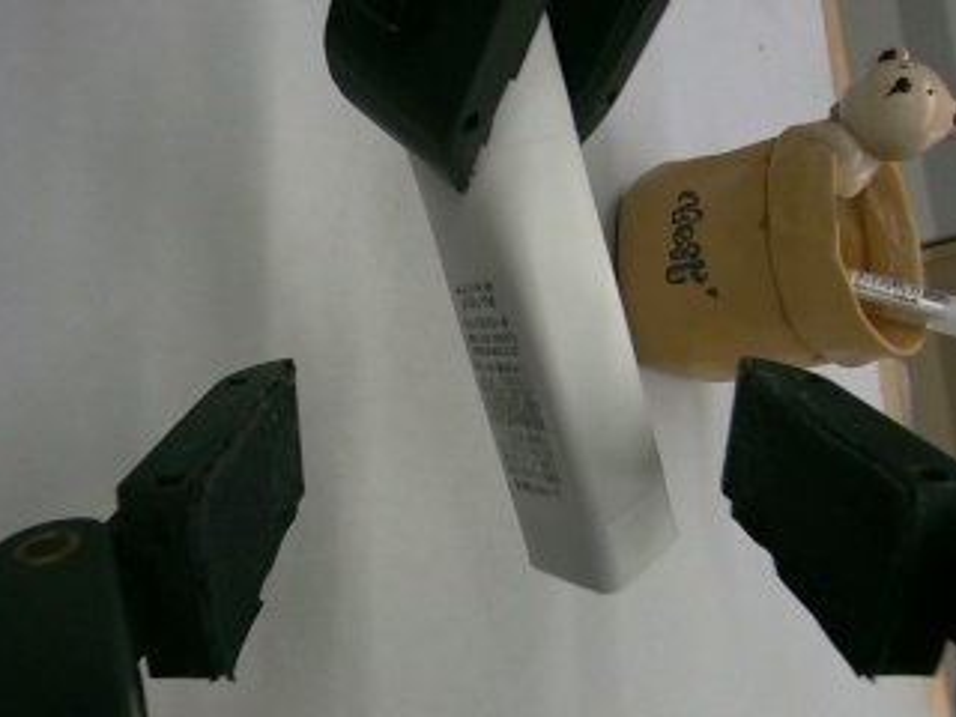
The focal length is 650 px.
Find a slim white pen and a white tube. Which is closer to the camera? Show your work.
Slim white pen: pixel (951, 315), depth ~ 19.7 cm
White tube: pixel (518, 240), depth ~ 8.7 cm
Comparison: 8.7 < 19.7
Answer: white tube
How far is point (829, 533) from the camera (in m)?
0.07
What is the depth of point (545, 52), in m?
0.09
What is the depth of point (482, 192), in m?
0.09
